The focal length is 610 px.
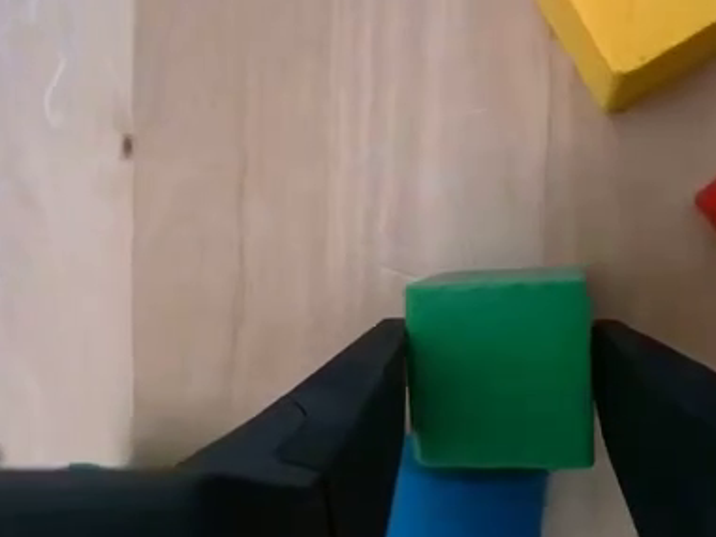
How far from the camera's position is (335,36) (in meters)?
0.13

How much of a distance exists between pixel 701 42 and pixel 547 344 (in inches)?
2.14

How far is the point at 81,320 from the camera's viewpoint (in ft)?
0.50

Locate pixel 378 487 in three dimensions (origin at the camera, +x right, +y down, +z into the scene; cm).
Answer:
(0.3, 3.0, 8.5)

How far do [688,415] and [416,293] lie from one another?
0.145ft

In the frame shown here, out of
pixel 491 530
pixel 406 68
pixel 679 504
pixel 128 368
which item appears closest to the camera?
pixel 679 504

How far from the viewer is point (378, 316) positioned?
130 millimetres

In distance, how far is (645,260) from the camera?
0.11 metres

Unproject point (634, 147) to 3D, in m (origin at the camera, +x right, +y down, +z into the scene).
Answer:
(0.054, -0.024, 0.112)

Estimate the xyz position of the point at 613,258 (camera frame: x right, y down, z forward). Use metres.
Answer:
(0.050, -0.002, 0.114)

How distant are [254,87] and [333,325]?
2.15 inches

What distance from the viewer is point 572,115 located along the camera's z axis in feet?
0.38

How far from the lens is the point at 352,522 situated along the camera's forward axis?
0.07 meters

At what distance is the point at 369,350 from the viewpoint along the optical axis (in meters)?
0.09

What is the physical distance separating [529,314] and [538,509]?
0.04 m

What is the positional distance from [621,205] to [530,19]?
1.63 inches

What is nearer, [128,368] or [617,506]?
[617,506]

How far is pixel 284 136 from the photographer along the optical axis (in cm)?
13.4

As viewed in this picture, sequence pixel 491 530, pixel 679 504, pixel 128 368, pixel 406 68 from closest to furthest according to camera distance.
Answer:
1. pixel 679 504
2. pixel 491 530
3. pixel 406 68
4. pixel 128 368

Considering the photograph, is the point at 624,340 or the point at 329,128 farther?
the point at 329,128

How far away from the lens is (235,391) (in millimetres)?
141

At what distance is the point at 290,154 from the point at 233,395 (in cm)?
5.5
